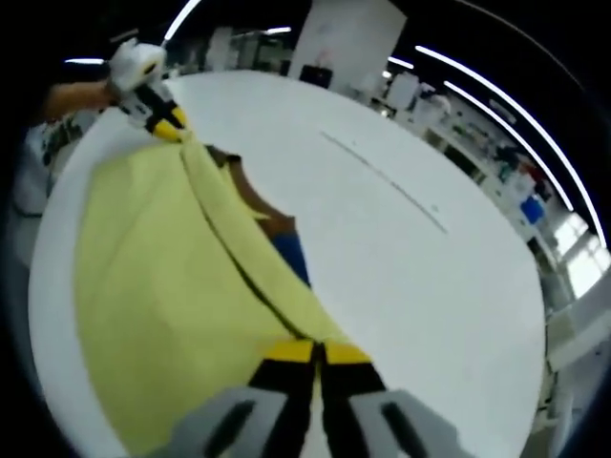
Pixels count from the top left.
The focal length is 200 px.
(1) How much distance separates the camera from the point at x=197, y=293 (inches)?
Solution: 4.3
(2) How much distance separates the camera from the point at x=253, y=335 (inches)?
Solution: 4.2
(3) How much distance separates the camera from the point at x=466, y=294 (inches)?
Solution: 7.7
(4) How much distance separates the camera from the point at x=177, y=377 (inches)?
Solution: 3.0
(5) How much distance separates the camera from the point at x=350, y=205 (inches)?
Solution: 9.0
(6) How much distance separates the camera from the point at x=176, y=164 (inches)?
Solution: 7.4
